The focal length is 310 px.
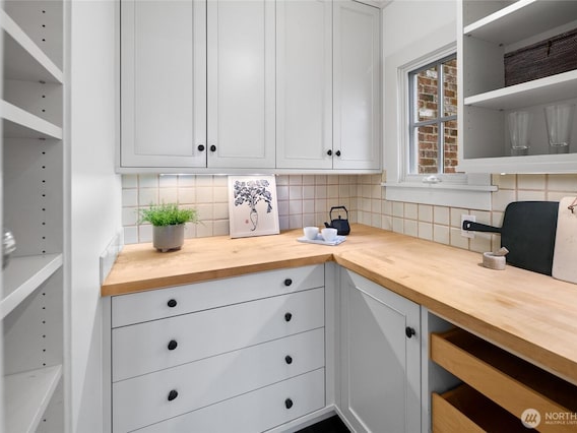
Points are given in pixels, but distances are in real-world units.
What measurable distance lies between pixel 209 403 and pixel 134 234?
3.38ft

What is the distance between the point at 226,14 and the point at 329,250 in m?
1.40

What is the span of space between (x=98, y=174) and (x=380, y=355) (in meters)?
1.28

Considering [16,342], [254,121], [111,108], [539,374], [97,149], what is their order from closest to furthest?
[16,342], [539,374], [97,149], [111,108], [254,121]

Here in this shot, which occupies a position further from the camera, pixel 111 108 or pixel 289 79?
pixel 289 79

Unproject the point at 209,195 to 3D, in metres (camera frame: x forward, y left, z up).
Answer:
(2.02, 0.52, 0.14)

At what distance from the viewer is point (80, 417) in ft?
2.70

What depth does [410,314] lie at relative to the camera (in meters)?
1.11

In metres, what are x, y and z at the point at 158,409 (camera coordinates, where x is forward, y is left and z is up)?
(1.27, 0.53, -0.80)

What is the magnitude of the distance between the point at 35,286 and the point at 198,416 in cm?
109

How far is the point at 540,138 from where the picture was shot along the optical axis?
4.19 ft

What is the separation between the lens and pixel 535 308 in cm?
91

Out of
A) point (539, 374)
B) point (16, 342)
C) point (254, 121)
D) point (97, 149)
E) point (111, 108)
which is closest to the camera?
point (16, 342)

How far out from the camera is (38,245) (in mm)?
667

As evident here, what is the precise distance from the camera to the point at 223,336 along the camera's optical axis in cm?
138

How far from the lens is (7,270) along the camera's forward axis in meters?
0.59

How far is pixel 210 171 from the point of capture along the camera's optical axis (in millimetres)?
1693

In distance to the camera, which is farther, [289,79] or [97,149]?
[289,79]

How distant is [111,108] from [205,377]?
126cm

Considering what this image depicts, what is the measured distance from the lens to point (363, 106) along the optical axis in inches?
82.3

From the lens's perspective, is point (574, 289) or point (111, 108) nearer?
point (574, 289)

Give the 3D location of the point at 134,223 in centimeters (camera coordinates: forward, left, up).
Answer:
(183, 91, -4)

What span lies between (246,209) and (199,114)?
661 millimetres
